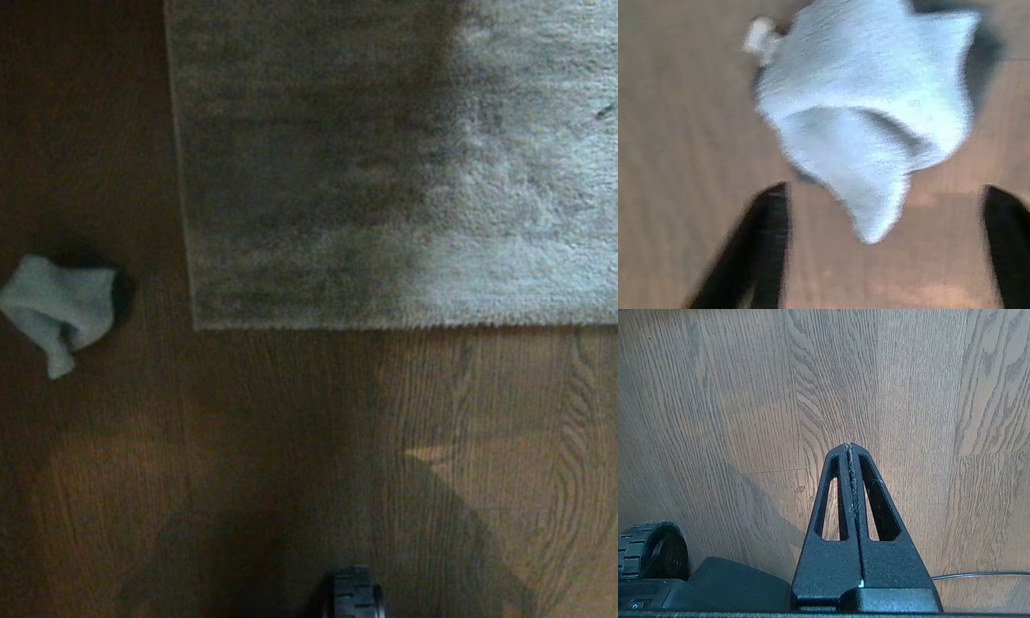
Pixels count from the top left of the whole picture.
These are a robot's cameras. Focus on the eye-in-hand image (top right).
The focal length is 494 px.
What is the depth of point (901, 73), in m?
0.223
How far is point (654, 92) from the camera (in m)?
0.304
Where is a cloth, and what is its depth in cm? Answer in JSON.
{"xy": [867, 98], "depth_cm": 22.5}
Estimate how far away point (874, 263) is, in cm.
37.6
